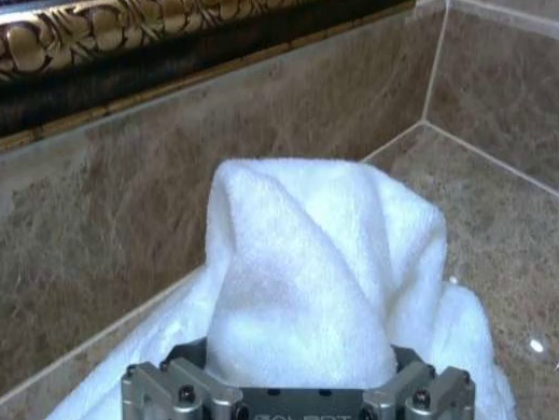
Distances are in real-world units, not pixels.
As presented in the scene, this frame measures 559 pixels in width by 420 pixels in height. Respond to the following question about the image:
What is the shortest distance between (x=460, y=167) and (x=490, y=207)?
54 millimetres

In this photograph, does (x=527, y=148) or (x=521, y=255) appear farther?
(x=527, y=148)

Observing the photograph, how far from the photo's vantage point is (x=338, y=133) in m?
0.336

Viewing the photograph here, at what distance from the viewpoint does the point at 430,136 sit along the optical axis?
1.426 ft

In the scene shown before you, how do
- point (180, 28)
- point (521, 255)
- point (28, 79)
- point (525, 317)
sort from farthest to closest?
point (521, 255), point (525, 317), point (180, 28), point (28, 79)

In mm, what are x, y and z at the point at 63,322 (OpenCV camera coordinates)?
(-158, 62, 248)

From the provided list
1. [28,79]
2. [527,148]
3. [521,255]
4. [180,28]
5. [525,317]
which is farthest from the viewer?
[527,148]

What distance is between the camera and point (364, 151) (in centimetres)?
38.0

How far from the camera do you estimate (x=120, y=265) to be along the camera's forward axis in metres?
0.262

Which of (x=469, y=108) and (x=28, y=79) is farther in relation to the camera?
(x=469, y=108)

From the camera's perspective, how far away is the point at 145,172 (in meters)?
0.250

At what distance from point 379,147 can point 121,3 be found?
0.962 feet

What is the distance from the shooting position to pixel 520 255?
1.041ft

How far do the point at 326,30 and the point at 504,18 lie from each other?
0.690 feet

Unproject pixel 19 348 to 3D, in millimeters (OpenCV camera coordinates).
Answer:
(-179, 72, 233)

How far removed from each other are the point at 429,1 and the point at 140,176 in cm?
31.7

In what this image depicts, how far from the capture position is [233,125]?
26.5 centimetres

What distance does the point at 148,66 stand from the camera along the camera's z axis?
0.660ft

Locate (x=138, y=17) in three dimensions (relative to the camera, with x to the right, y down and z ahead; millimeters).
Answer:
(-75, -76, 187)

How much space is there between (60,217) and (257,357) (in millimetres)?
159

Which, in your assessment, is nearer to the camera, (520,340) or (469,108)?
(520,340)

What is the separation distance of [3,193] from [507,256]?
38.4cm

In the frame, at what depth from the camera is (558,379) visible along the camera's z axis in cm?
24.1
